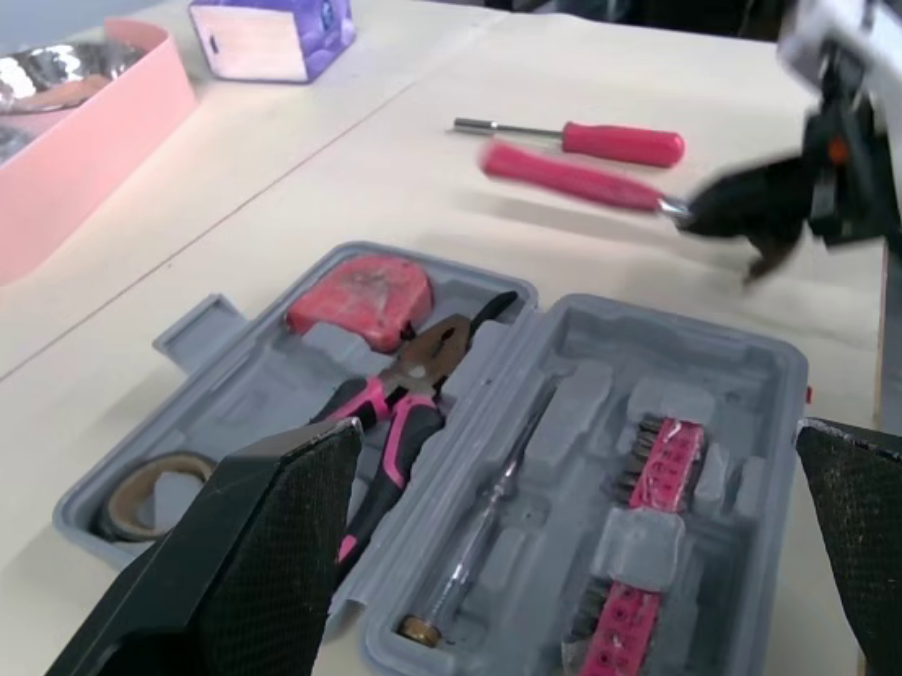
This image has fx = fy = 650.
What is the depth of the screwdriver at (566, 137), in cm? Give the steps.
Actual span ≈ 17.3 cm
Edges: (455, 123), (683, 152)
Span in pixels = √((683 - 455)² + (152 - 123)²) = 230 px
Distance = focal length × actual span / span in pixels = 650 × 17.3 / 230 = 48.9 cm
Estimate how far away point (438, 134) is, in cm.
48.8
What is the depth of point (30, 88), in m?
0.485
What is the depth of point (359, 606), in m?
0.214
